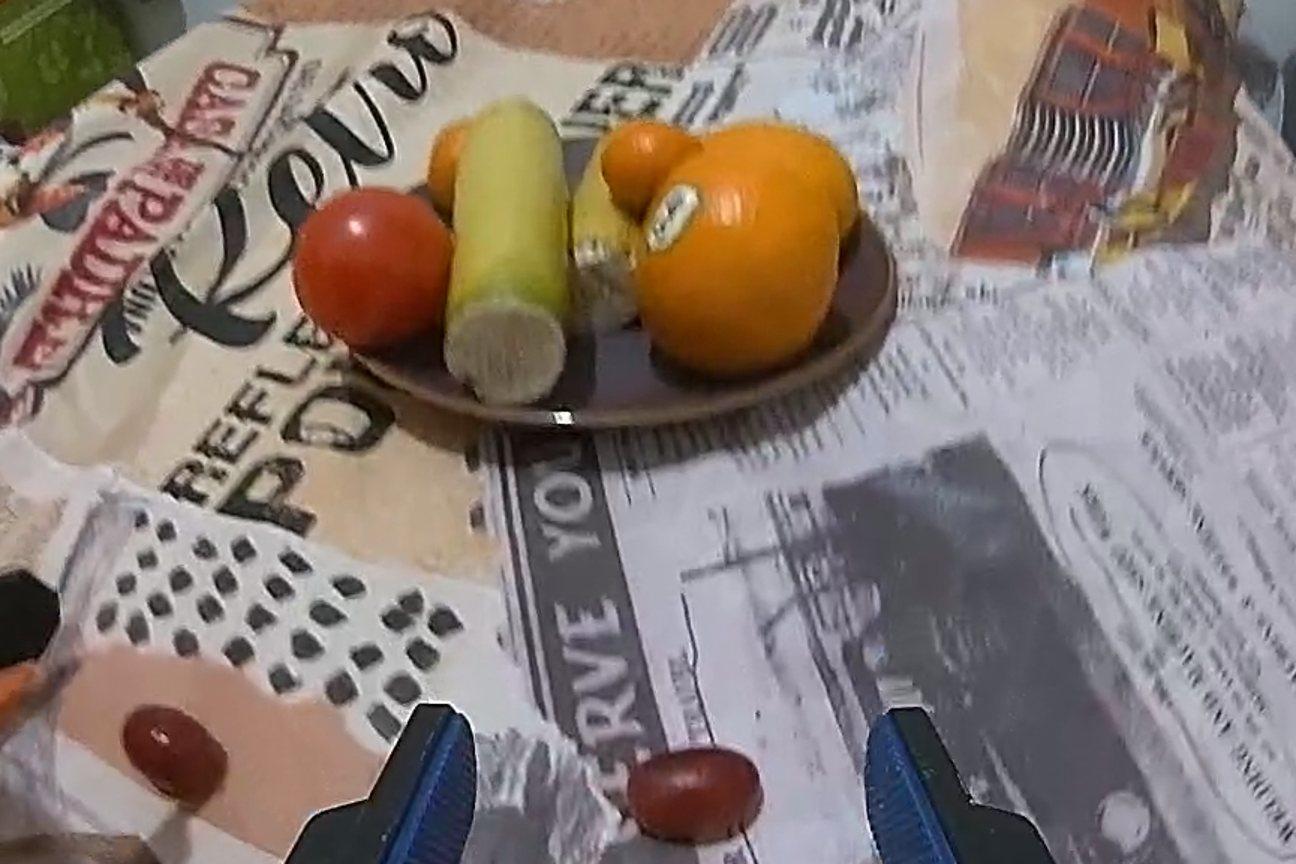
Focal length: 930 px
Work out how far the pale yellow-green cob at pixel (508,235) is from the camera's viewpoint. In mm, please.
Estimated at 252 mm.
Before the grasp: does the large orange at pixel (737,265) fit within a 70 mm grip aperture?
Yes
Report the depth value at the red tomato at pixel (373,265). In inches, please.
Approximately 9.8 in.
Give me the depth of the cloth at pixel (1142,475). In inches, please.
It's 9.5 in away.
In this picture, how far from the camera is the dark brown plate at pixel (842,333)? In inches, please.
Maybe 10.9 in.
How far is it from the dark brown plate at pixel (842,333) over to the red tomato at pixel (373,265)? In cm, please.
Somewhere around 14.0 cm.
